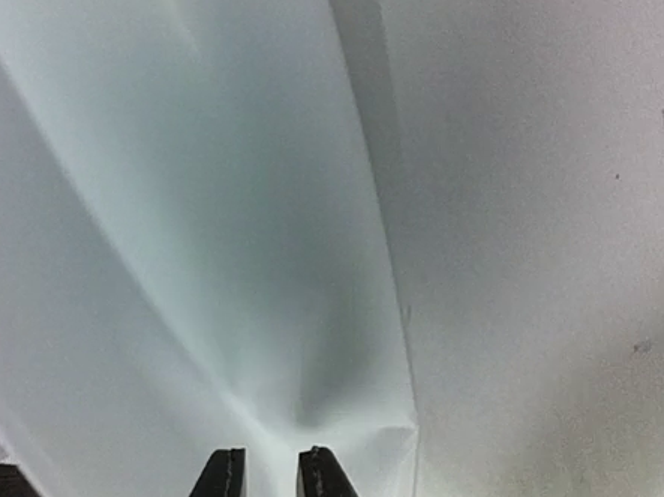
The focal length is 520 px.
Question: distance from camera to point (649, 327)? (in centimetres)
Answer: Estimated at 7.5 centimetres.

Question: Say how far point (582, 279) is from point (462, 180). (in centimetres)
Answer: It's about 2.7 centimetres.

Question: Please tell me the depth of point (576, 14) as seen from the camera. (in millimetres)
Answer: Its depth is about 67 millimetres.

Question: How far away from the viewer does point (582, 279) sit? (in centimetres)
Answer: Point (582, 279) sits about 8.0 centimetres away.

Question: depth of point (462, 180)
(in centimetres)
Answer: Somewhere near 8.8 centimetres.

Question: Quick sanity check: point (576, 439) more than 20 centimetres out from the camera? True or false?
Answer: false

